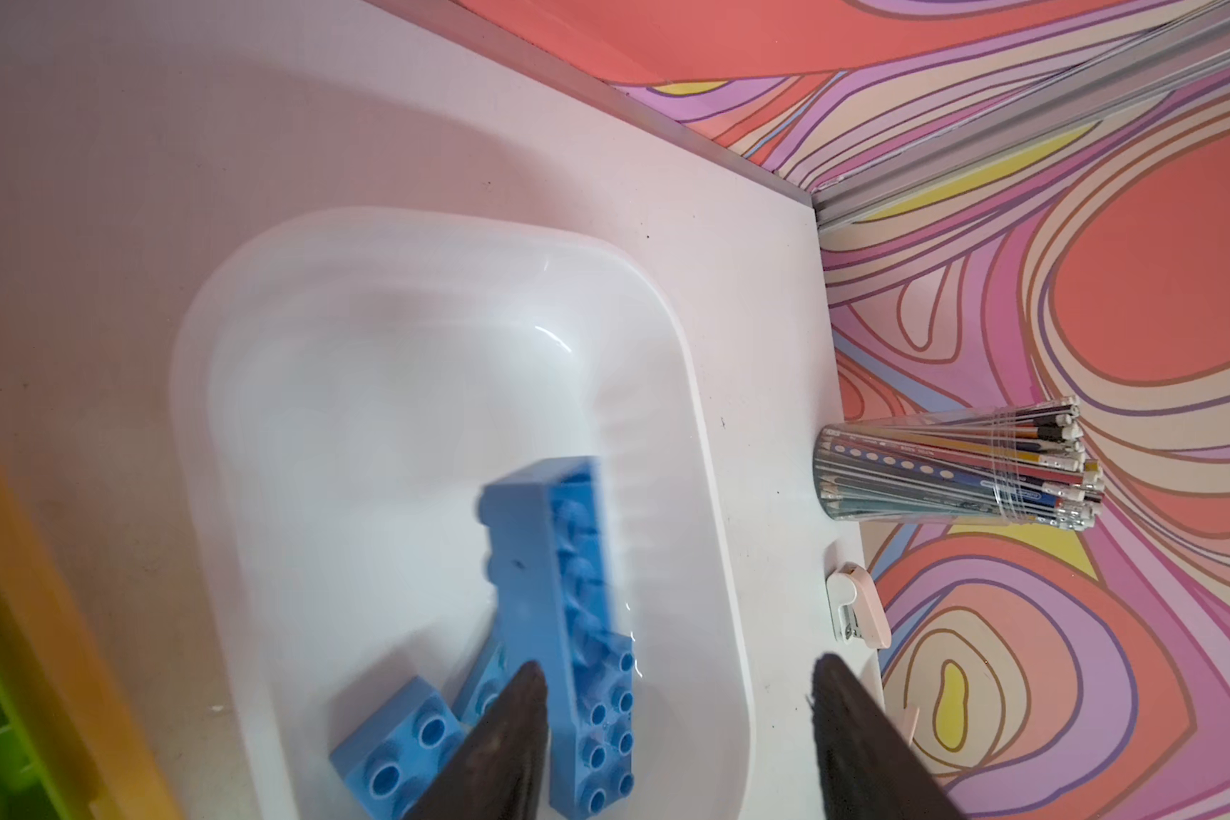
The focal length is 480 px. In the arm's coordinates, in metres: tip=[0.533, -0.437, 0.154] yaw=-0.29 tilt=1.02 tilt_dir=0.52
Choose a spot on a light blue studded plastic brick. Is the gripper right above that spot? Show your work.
Light blue studded plastic brick: pixel (401, 747)
Spot straight below the gripper: (412, 615)
Offset right in the picture ~ -0.006 m
Offset up in the picture ~ -0.034 m
Picture right, in the arm's axes = (cos(yaw), sin(yaw)) = (cos(-0.29), sin(-0.29)) = (0.958, -0.286)
Picture up, in the arm's axes = (-sin(yaw), cos(yaw)) = (0.286, 0.958)
Move = offset right * picture right + offset up * picture up = -0.006 * (0.958, -0.286) + (-0.034) * (0.286, 0.958) = (-0.015, -0.031) m
New position = tip + move = (0.533, -0.437) + (-0.015, -0.031) = (0.518, -0.468) m
Length of the move = sqrt((-0.015)**2 + (-0.031)**2) = 0.034 m
Lined up (within 0.02 m)? 0.034 >= 0.02, so no
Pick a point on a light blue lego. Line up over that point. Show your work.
Light blue lego: pixel (586, 765)
Spot straight below the gripper: (412, 615)
Offset right in the picture ~ 0.069 m
Offset up in the picture ~ -0.064 m
Picture right, in the arm's axes = (cos(yaw), sin(yaw)) = (cos(-0.29), sin(-0.29)) = (0.958, -0.286)
Picture up, in the arm's axes = (-sin(yaw), cos(yaw)) = (0.286, 0.958)
Move = offset right * picture right + offset up * picture up = 0.069 * (0.958, -0.286) + (-0.064) * (0.286, 0.958) = (0.048, -0.081) m
New position = tip + move = (0.533, -0.437) + (0.048, -0.081) = (0.581, -0.518) m
Length of the move = sqrt(0.048**2 + (-0.081)**2) = 0.094 m
Lined up already (within 0.02 m)? 0.094 >= 0.02, so no
